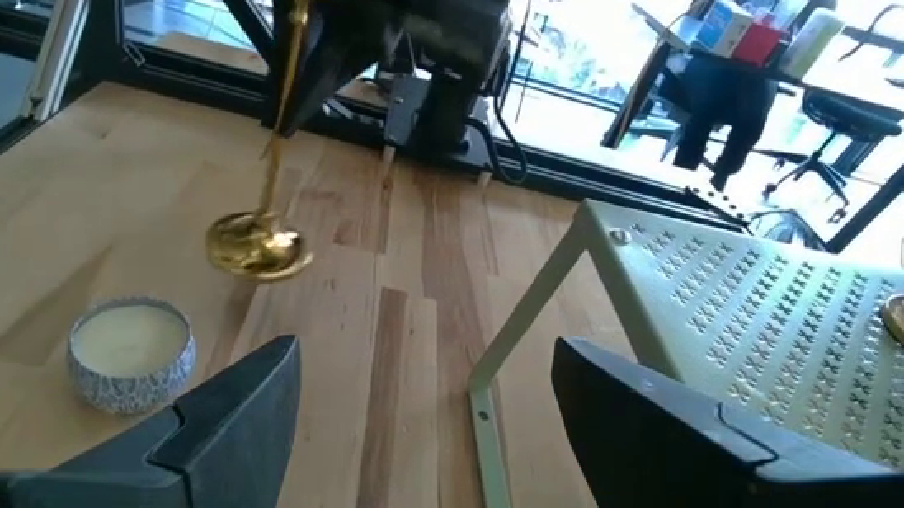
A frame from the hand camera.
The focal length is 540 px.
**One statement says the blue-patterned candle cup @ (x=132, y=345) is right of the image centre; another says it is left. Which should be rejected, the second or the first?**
the first

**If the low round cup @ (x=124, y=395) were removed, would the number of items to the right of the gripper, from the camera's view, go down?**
no

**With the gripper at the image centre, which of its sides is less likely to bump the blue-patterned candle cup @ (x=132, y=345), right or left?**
right

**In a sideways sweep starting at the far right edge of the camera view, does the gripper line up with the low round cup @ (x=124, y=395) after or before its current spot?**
after

